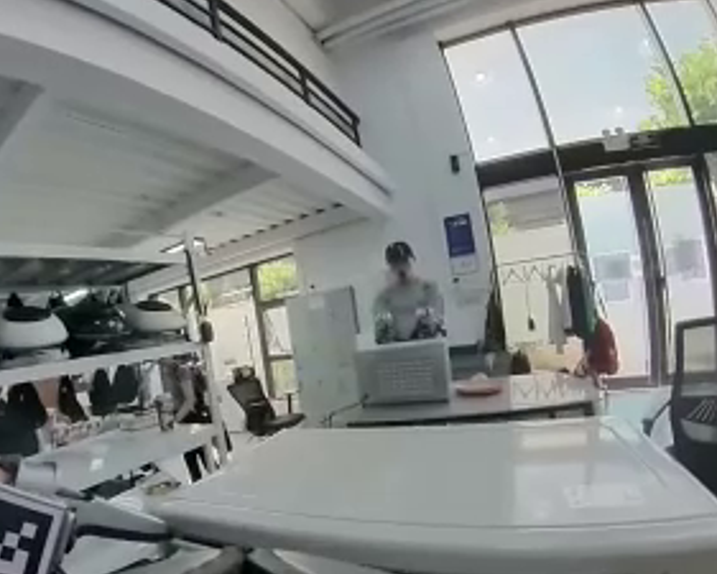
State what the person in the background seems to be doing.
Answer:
The person seems to be standing at a table and working with a grey box-like container.
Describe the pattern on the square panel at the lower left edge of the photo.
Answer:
It has a blocky black-and-white pattern, like a printed visual marker.
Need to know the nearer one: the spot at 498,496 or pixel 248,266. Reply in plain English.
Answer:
That would be the spot at 498,496.
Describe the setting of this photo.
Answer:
It is a bright indoor workspace with white walls, tall windows and an upper level with a dark railing.
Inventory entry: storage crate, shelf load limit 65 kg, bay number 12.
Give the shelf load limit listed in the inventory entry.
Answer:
65 kg
